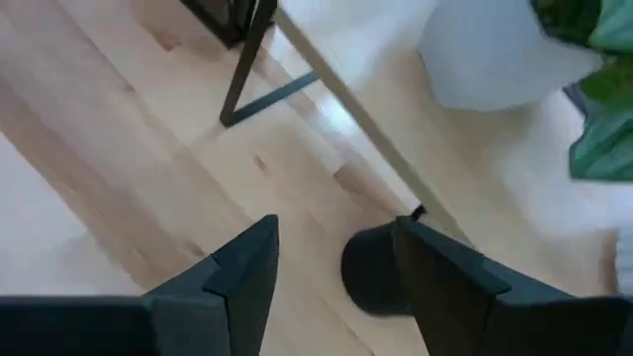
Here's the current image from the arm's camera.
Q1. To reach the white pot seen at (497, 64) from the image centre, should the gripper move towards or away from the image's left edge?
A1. Away from.

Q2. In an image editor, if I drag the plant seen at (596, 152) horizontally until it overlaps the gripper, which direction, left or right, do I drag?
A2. Left.

